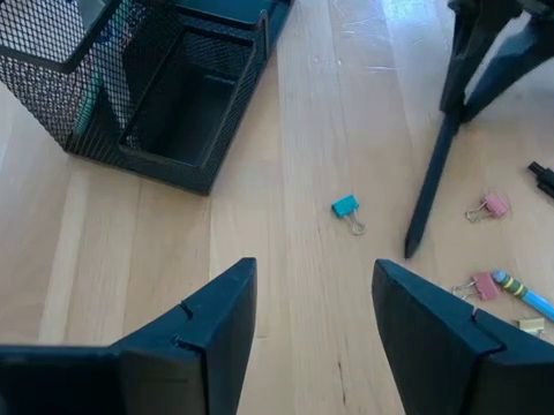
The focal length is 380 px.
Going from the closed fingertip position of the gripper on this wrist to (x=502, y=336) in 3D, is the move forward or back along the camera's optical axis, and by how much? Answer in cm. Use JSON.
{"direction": "back", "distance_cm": 4.8}

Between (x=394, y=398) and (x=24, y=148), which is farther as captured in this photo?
(x=24, y=148)

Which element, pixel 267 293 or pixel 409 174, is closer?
pixel 267 293

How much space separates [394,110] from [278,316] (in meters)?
0.173

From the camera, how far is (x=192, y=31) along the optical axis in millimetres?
260

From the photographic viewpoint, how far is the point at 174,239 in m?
0.232

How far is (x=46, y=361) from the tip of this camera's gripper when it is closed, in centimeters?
8.1

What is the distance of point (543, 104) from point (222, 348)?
12.74 inches

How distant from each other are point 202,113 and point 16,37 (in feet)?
0.380

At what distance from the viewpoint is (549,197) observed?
251 millimetres

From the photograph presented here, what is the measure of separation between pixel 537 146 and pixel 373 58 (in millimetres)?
139

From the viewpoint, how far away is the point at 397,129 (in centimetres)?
27.1

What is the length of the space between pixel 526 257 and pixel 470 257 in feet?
0.121

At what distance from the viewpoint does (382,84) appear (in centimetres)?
28.9

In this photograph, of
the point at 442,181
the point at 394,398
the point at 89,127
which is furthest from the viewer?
the point at 442,181

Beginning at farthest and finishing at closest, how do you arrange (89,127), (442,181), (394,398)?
(442,181)
(89,127)
(394,398)

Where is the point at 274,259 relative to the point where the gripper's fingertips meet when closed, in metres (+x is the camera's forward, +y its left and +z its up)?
(0.119, 0.012, -0.012)

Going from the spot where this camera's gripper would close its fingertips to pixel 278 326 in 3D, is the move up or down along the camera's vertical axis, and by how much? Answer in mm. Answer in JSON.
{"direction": "down", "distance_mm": 48}

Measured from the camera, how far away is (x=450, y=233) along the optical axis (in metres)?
0.238

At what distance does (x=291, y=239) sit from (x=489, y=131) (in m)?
0.170

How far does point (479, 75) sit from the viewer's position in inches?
11.04

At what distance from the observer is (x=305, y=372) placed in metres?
0.202

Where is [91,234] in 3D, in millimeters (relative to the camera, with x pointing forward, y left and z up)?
(231, 115, -17)

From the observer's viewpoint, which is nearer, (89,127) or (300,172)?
(89,127)

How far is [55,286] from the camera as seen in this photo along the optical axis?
217mm

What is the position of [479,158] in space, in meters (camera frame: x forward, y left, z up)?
(0.262, -0.143, 0.035)

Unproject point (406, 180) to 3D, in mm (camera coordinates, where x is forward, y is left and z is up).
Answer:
(254, -89, 18)
